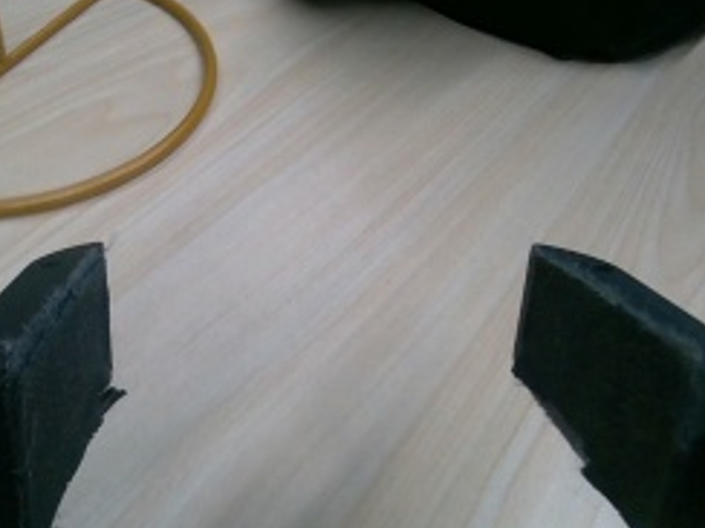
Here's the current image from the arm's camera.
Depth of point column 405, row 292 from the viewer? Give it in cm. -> 19.4 cm
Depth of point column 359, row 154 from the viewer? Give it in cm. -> 23.0 cm
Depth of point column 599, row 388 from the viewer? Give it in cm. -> 8.7 cm
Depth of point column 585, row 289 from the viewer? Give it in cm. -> 8.9 cm
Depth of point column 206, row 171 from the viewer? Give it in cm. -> 21.0 cm
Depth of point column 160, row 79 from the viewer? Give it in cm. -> 23.5 cm
